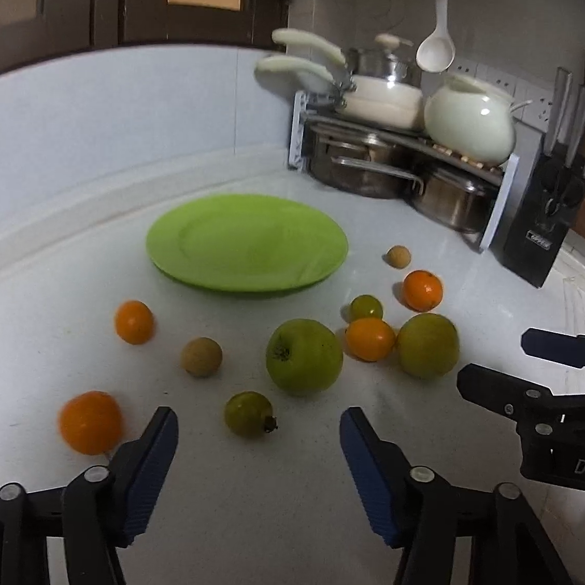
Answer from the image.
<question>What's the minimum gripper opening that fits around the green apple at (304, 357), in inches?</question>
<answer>Roughly 2.0 inches</answer>
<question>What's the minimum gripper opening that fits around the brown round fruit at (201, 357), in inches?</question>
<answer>Roughly 1.1 inches</answer>
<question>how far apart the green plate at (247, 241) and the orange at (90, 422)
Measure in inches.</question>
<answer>Roughly 10.4 inches</answer>
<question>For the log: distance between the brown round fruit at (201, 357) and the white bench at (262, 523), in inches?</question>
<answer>Roughly 4.5 inches</answer>
